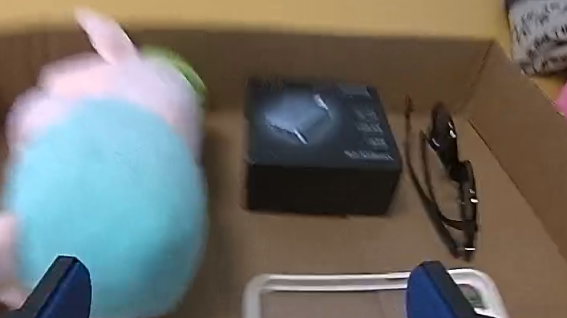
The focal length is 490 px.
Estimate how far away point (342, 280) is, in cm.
27.9
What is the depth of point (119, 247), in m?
0.189
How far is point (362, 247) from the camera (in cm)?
30.4
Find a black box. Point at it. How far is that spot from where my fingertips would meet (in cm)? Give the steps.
Where the fingertips would meet: at (246, 256), depth ≈ 13.1 cm
Black box: at (321, 142), depth ≈ 31.3 cm
Forward = object depth - fingertip depth = 31.3 - 13.1 = 18.2 cm
Right of the fingertips ≈ 4.8 cm
Down from the fingertips ≈ -2.5 cm
Total distance = sqrt(forward^2 + right^2 + down^2) = sqrt(18.2^2 + 4.8^2 + (-2.5)^2) = 19.0 cm
